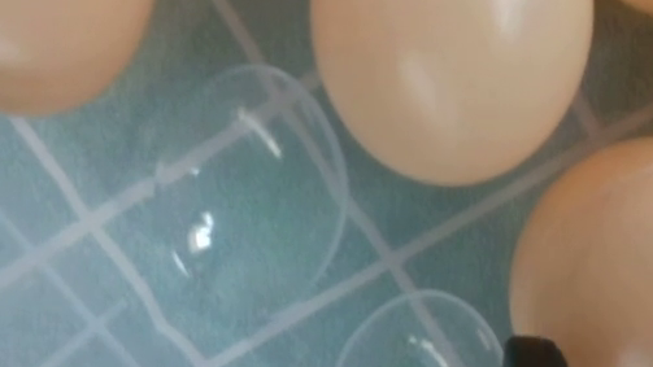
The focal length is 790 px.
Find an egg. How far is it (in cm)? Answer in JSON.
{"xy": [451, 18], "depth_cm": 10.7}
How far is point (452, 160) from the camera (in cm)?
11.9
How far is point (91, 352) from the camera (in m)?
0.175
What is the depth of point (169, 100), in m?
0.159
